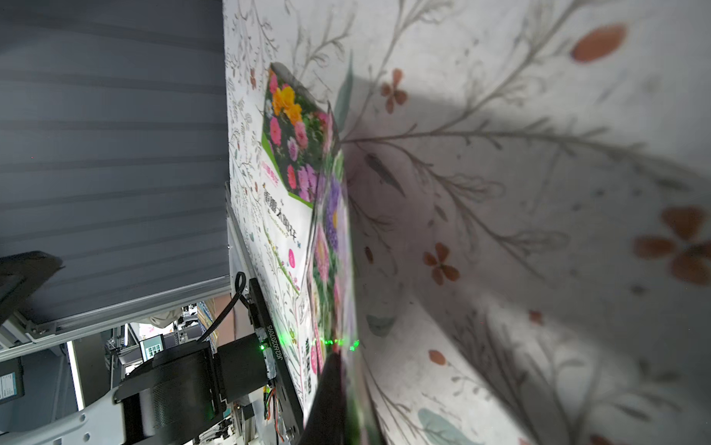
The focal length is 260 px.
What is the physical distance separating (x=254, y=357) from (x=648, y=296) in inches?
13.45

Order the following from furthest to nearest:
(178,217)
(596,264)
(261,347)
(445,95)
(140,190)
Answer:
(178,217) → (140,190) → (261,347) → (445,95) → (596,264)

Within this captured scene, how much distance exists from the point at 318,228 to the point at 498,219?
101 millimetres

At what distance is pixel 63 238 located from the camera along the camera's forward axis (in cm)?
39.3

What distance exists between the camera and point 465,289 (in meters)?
0.082

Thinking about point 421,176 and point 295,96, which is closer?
point 421,176

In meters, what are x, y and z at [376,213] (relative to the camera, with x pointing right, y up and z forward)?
(0.009, 0.004, 0.113)

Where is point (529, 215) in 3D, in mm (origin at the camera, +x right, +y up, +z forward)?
(42, 2, 64)

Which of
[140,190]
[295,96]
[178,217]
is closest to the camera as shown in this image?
[295,96]

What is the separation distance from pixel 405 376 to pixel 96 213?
0.525 m

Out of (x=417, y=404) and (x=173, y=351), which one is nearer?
(x=417, y=404)

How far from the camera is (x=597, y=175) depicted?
0.054m

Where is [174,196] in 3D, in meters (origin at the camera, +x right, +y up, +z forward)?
(-0.321, 0.044, 0.443)

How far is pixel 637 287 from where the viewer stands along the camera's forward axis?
51 millimetres

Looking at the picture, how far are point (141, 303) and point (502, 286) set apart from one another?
2.313 ft

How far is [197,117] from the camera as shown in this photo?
0.382m

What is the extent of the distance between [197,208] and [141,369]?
292 mm

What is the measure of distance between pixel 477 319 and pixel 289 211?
0.152 meters

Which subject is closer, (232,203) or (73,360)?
(232,203)

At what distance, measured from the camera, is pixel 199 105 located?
14.69 inches

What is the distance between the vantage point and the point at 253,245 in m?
0.342

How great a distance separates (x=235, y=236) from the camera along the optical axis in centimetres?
44.6

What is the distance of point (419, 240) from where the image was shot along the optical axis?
95 millimetres
